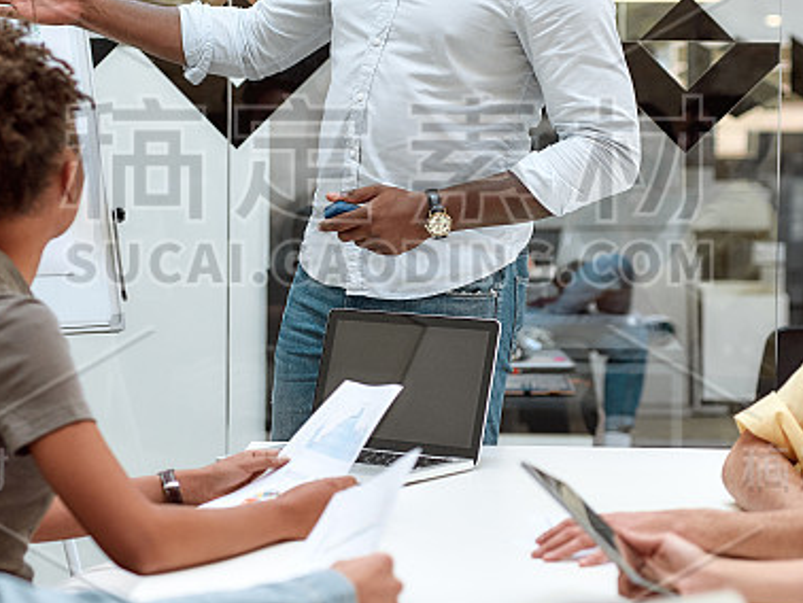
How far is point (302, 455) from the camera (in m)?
1.791
